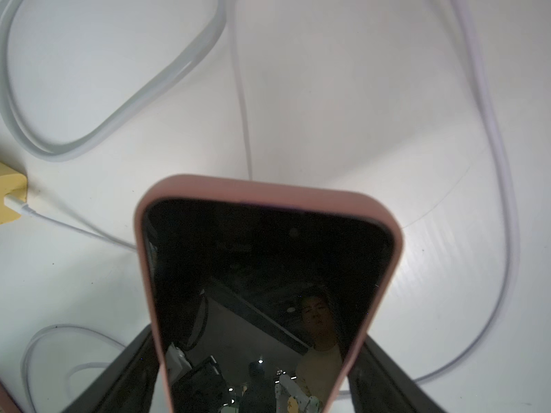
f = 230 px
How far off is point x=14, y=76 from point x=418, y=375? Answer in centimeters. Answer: About 37.4 centimeters
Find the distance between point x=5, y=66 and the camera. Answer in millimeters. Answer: About 155 millimeters
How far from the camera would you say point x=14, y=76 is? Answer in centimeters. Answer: About 15.7 centimeters
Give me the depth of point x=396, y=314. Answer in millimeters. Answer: About 176 millimeters
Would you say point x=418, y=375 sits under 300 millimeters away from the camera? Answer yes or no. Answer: Yes
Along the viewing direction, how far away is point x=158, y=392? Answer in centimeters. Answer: About 22.9 centimeters
